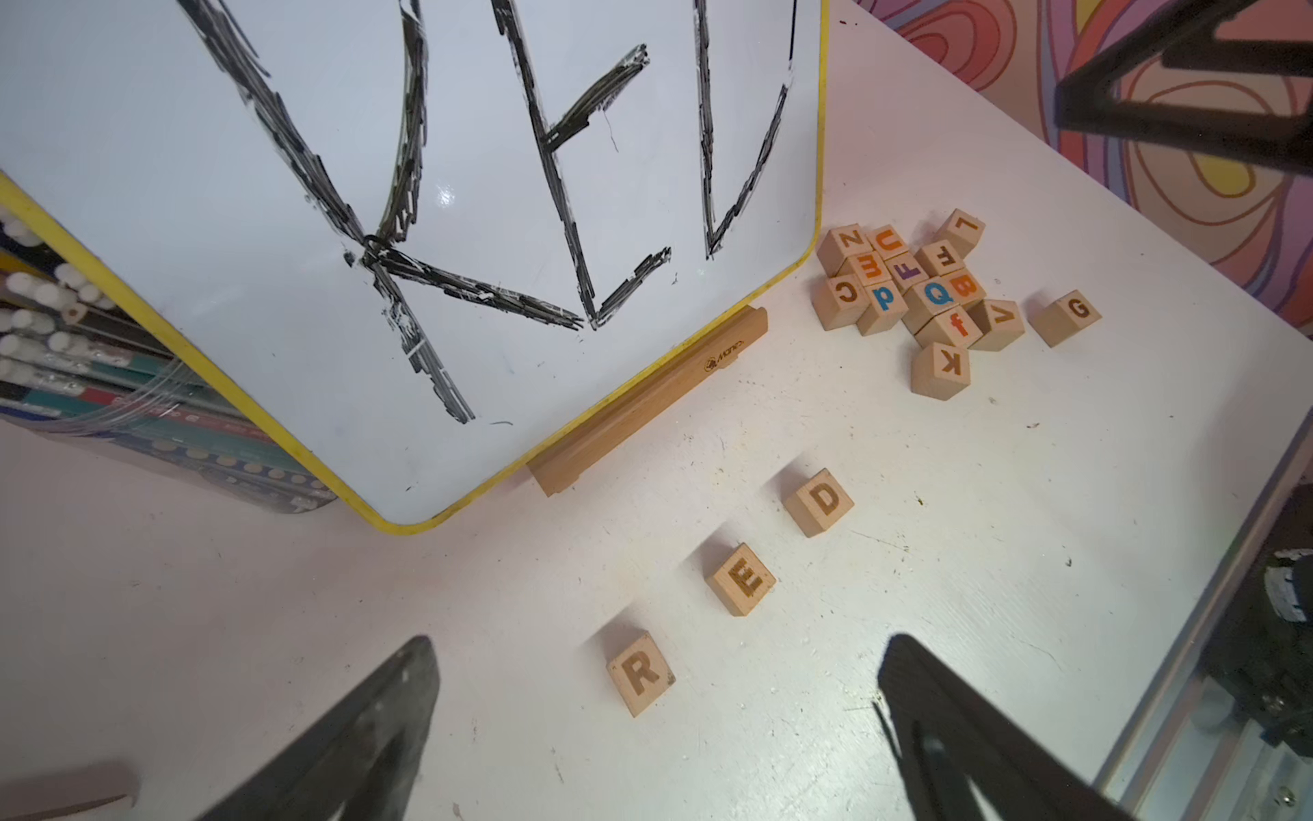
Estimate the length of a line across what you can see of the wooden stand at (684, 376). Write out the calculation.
Physical span ≈ 18.7 cm
Edge pixels: (538, 481), (766, 318)
Span in the image = √((766 − 538)² + (481 − 318)²) = 280 px
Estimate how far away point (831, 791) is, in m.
0.27
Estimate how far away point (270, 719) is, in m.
0.26
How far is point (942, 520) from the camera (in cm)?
33.8
